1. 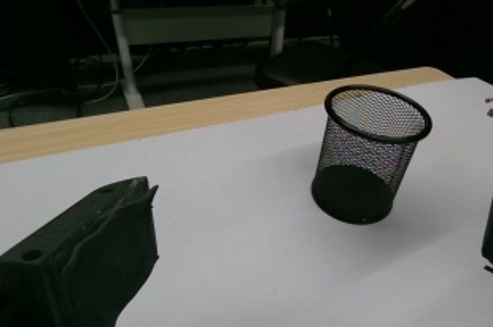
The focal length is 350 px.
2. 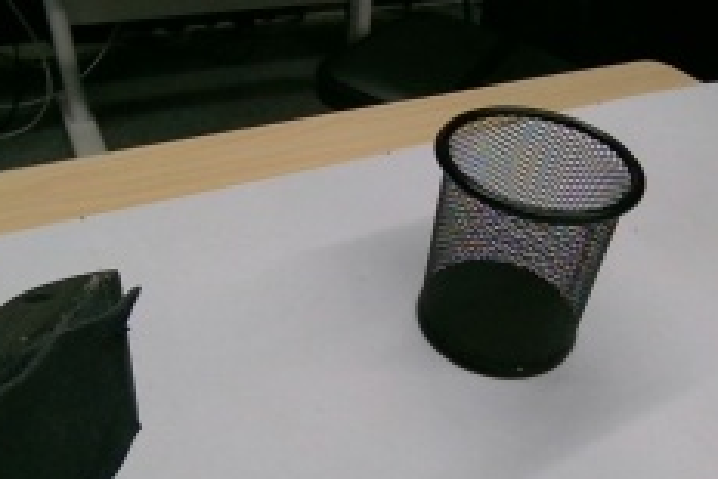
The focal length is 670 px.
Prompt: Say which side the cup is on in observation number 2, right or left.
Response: right

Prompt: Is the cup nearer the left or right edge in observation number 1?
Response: right

